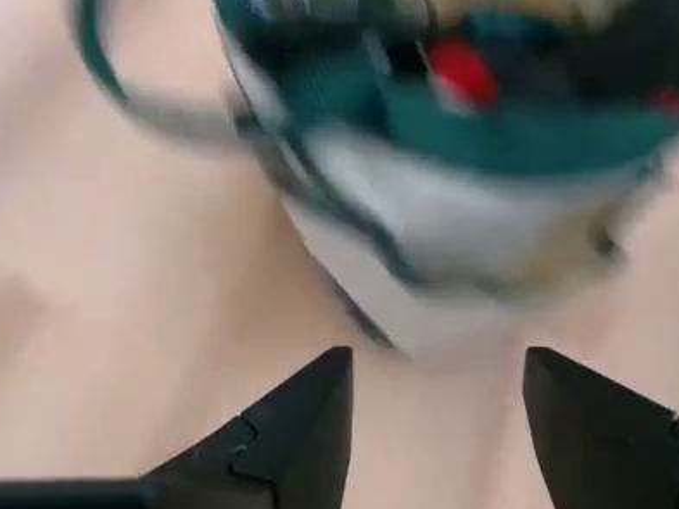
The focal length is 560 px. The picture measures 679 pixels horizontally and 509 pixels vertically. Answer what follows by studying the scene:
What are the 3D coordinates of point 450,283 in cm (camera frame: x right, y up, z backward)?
(3.5, -0.9, -17.1)

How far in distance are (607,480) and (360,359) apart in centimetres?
19.1

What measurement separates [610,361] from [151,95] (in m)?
0.275

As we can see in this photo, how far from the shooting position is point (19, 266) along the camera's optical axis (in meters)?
0.246

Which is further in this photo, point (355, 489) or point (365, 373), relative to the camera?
point (365, 373)

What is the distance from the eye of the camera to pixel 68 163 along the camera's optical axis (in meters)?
0.270

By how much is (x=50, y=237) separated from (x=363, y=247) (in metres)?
0.154

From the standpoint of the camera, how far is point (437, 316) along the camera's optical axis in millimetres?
198

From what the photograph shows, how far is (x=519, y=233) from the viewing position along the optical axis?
15.2cm

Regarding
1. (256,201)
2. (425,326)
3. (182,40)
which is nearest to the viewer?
(425,326)

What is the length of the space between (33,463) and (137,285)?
79 millimetres

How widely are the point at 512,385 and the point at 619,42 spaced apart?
176 mm

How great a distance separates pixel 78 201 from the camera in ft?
0.865

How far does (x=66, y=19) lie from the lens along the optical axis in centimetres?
30.4

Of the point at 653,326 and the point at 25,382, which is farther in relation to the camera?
the point at 653,326

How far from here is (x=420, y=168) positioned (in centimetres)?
14.9

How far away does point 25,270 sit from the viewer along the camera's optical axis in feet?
0.807

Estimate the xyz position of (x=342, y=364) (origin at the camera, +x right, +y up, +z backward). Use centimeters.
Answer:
(0.1, -1.9, -9.6)

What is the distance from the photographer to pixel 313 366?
0.097m

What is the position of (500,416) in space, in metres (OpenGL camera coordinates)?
(0.077, -0.078, -0.258)

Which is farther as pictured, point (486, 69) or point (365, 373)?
point (365, 373)

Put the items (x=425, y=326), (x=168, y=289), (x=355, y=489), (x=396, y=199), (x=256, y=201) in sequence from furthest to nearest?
(x=256, y=201) → (x=168, y=289) → (x=355, y=489) → (x=425, y=326) → (x=396, y=199)

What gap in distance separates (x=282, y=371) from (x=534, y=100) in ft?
0.519
